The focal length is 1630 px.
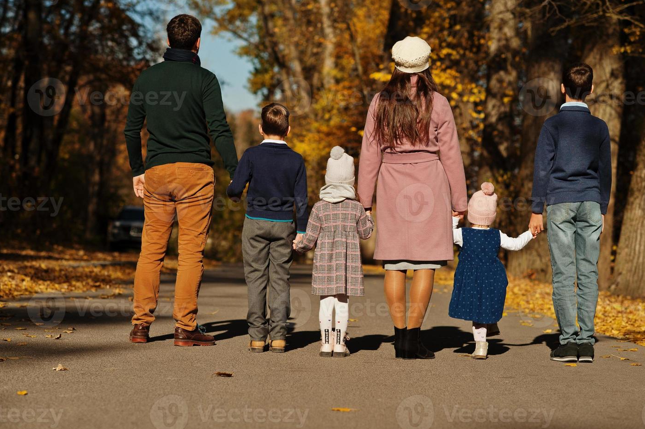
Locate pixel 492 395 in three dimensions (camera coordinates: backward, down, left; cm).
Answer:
(-980, 109, -102)

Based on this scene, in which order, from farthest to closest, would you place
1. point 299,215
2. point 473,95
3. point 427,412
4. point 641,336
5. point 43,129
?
point 43,129, point 473,95, point 641,336, point 299,215, point 427,412

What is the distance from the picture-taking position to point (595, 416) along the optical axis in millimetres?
8770

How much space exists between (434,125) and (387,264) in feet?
3.88

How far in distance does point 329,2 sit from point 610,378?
4634 centimetres

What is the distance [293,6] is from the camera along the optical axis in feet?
199

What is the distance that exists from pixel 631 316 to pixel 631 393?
980 cm

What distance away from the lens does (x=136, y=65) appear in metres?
50.8

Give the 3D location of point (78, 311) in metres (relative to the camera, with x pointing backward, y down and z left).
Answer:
(-17.86, 1.06, 2.67)

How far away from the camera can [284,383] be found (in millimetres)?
10170

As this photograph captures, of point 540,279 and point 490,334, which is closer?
point 490,334

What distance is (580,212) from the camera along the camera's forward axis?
12.9 metres

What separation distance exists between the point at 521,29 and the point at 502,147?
2826 mm

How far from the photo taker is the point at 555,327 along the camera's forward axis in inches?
698

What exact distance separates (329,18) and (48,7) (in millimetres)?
10989

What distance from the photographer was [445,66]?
136 ft

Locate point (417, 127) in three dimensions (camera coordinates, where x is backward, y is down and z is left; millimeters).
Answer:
(-12524, -667, -732)

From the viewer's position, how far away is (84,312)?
1769cm

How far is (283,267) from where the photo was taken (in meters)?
13.2

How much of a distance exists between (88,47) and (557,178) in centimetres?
3787

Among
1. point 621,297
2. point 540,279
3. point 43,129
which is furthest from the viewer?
point 43,129

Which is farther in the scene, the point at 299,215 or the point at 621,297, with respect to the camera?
the point at 621,297

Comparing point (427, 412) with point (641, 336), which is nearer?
point (427, 412)
